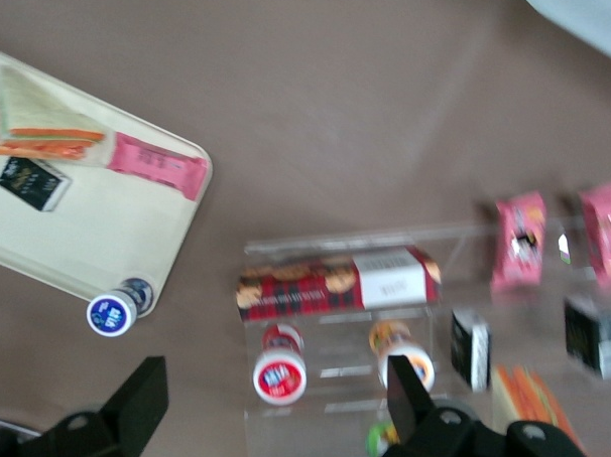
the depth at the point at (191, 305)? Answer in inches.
22.1

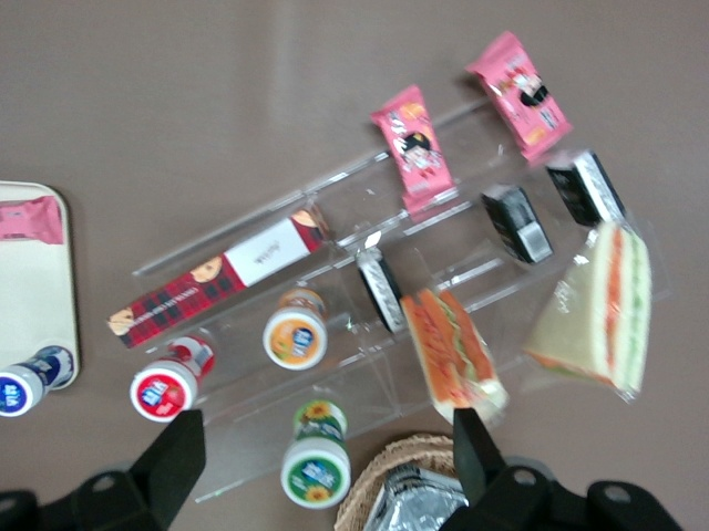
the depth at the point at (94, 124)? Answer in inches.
19.6

